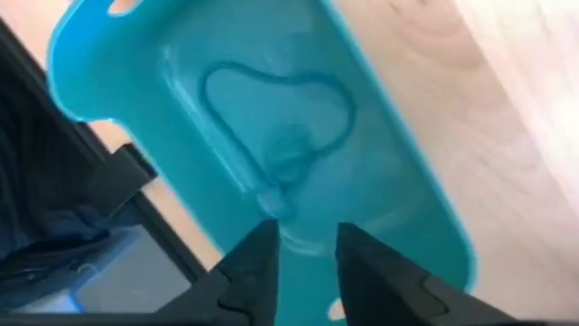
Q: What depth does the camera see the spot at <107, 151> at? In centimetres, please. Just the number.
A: 21.8
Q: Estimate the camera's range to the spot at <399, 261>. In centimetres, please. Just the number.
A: 7.9
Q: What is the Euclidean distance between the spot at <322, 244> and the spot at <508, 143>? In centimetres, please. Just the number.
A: 9.7
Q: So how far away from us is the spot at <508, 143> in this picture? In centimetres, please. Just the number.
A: 15.7
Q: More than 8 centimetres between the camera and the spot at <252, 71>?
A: yes
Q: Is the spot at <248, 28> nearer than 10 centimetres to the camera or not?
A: no
